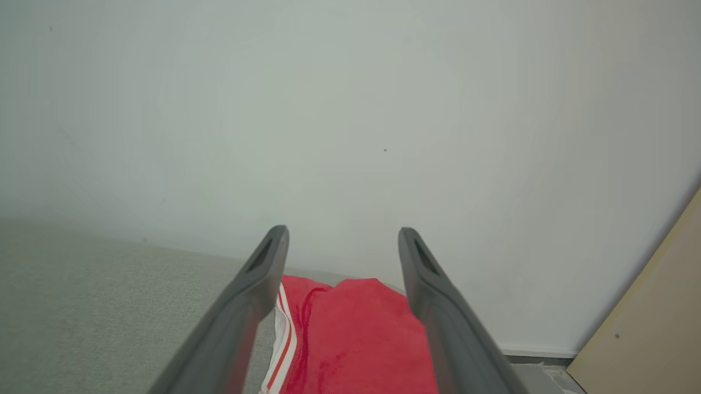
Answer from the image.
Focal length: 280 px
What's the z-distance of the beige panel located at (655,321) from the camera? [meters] Approx. 0.704m
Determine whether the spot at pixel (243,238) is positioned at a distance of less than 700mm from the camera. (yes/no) Yes
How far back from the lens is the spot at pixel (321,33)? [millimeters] Approx. 471mm
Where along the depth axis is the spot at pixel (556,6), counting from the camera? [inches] Approx. 20.1in
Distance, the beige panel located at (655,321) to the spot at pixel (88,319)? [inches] Approx. 46.6in
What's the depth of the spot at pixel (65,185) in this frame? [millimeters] Approx. 469mm
